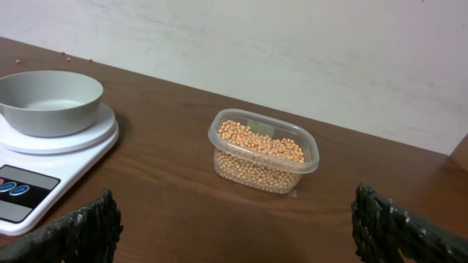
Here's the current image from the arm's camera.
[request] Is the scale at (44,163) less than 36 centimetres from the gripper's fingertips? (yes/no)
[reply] Yes
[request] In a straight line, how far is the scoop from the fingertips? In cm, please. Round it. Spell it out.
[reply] Thirty-seven centimetres
